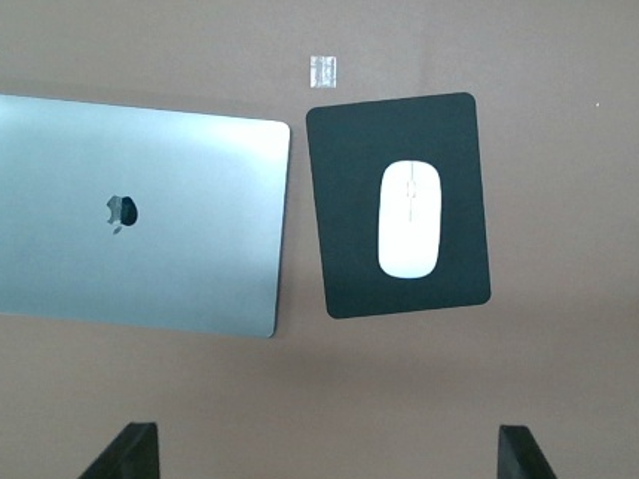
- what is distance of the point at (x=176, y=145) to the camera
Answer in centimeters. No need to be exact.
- 56 cm
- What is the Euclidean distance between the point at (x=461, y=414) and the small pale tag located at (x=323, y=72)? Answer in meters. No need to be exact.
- 0.37 m
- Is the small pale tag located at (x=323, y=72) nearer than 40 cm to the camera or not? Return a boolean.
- False
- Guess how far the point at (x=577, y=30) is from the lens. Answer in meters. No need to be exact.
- 0.52 m
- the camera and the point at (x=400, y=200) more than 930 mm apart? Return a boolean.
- False
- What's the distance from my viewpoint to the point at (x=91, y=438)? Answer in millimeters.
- 613 mm
